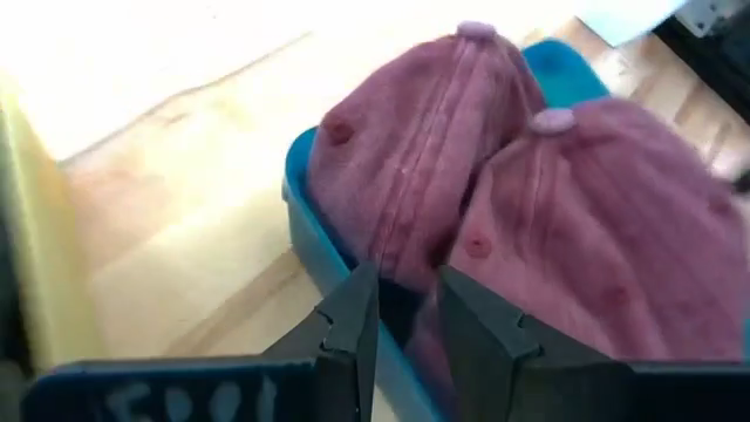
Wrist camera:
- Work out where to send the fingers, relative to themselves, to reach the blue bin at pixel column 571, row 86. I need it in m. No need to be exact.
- Travel 0.12 m to the right, 0.05 m up and 0.17 m forward.
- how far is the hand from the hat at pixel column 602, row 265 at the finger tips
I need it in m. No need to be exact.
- 0.08 m in a straight line.
